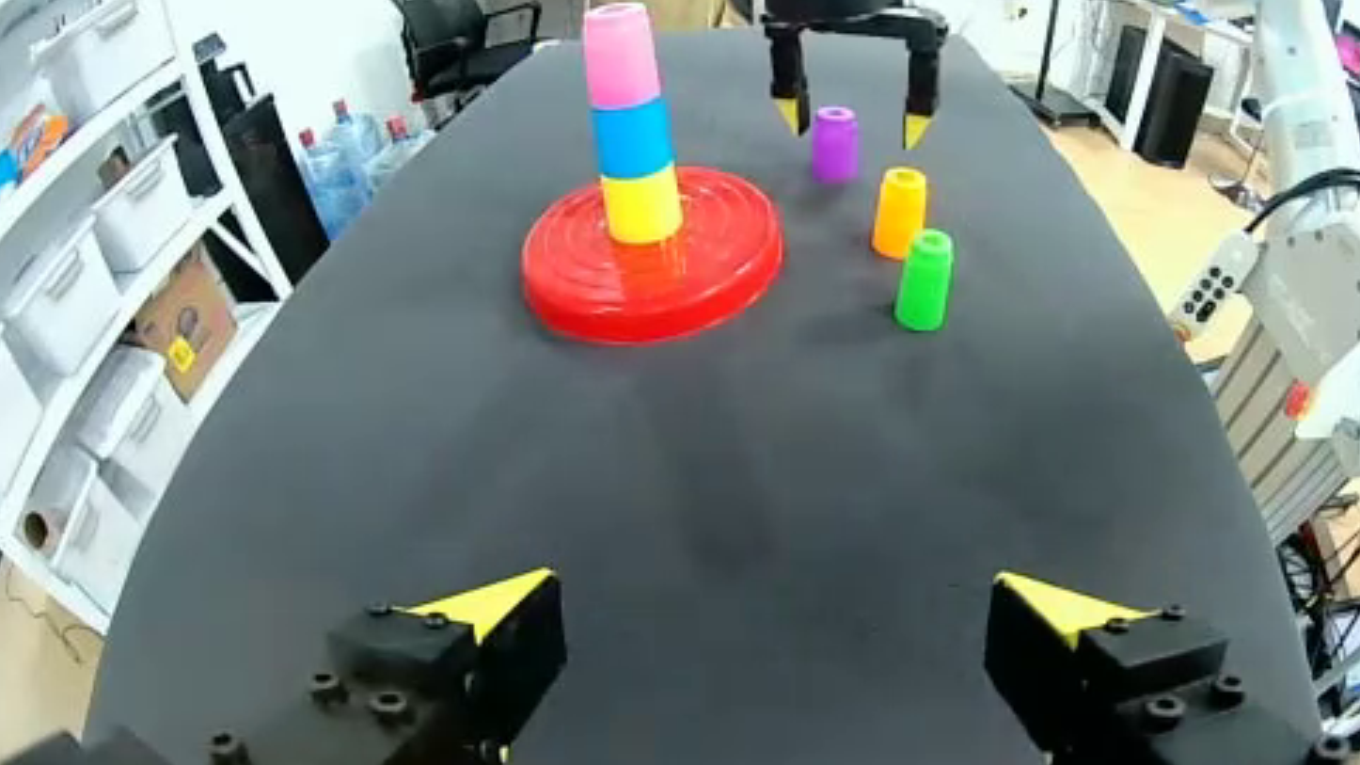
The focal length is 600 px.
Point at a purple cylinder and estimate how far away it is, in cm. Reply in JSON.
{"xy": [836, 125], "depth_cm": 42.4}
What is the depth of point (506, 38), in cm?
262.1
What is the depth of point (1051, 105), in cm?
260.8
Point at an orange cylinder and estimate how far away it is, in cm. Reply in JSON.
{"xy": [904, 184], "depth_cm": 35.0}
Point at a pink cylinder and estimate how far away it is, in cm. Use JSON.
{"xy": [616, 29], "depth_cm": 26.9}
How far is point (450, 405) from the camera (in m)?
0.297
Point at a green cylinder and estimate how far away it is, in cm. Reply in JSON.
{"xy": [924, 289], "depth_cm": 31.4}
